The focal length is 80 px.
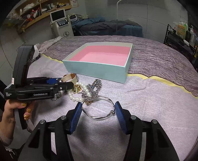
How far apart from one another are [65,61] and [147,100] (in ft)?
0.804

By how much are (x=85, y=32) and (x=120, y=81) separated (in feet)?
5.313

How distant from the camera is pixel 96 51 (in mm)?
310

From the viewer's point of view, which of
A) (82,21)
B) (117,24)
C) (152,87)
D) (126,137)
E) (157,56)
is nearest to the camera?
(126,137)

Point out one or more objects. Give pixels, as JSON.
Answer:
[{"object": "shiny bangle", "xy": [99, 108]}]

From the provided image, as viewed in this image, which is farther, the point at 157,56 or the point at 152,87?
the point at 157,56

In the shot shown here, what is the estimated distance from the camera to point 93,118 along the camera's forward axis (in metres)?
0.126

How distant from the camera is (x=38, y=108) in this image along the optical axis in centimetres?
16.4

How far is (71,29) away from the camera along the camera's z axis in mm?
1280

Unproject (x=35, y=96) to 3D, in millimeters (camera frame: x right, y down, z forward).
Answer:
(-109, 22, 96)

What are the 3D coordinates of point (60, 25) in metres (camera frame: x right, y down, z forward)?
(-0.786, -1.194, 1.052)

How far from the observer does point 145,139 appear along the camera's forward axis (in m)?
0.081

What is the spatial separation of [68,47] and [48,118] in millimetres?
438

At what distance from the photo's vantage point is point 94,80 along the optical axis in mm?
196

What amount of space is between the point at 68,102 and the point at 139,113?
0.157 m

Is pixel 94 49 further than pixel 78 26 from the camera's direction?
No

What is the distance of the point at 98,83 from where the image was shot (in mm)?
186

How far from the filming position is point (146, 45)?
0.294 metres
